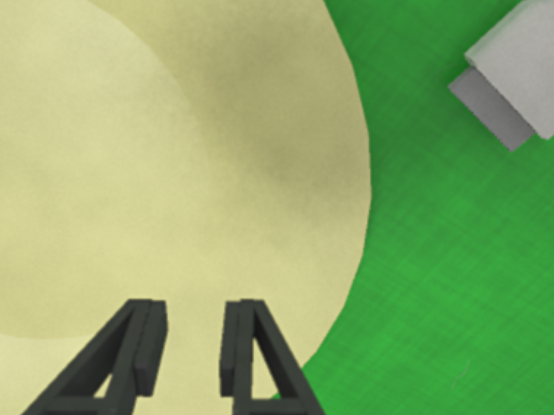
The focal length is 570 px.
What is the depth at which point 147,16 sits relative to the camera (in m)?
0.150

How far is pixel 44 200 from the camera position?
0.586ft

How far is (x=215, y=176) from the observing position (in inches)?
6.87

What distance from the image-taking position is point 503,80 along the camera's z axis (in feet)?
0.512

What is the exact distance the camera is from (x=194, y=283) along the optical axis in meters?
0.192

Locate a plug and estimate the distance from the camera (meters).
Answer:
[534, 72], 0.155 meters

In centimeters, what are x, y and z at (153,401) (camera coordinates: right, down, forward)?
(-4.4, 6.8, 20.5)

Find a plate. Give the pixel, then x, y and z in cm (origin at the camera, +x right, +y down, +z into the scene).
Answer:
(50, 123), at (-6.8, -2.6, 16.7)

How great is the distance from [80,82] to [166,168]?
3.6 cm

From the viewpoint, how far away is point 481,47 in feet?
0.504

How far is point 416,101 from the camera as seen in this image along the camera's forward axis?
16.8cm

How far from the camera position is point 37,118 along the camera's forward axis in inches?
6.54

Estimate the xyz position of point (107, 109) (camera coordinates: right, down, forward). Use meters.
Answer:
(-0.051, -0.029, 0.165)
